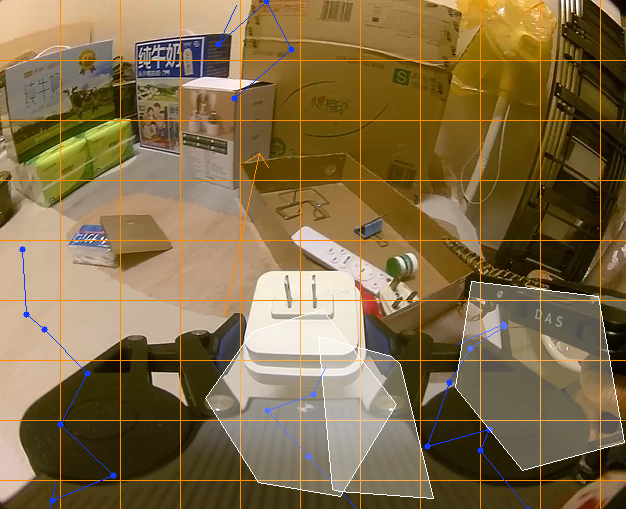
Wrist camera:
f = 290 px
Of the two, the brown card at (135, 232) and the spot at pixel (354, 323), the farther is the brown card at (135, 232).
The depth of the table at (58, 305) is 10.2 inches.
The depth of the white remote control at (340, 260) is 14.5 inches.
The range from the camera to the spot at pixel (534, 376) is 2.2 inches.
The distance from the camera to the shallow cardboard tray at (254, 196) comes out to 15.5 inches.
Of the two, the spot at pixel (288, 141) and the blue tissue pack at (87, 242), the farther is the spot at pixel (288, 141).
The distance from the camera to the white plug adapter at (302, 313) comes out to 5.2 inches.
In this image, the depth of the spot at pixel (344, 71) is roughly 17.5 inches.
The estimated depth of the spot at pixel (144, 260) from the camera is 13.6 inches.
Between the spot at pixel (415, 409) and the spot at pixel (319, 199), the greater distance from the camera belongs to the spot at pixel (319, 199).
